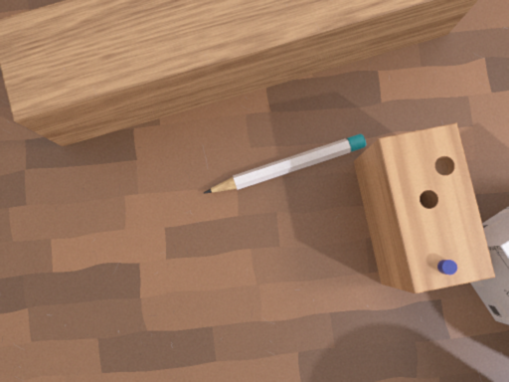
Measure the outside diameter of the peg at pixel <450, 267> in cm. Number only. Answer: 0.7
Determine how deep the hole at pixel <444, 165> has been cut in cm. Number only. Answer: 0.9
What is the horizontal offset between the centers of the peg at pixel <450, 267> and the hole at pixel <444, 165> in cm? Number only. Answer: 4.9
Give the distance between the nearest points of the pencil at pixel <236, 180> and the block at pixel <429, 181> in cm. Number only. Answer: 0.5
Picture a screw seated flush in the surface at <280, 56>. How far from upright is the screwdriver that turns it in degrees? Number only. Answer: 90
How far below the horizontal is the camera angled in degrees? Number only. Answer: 84
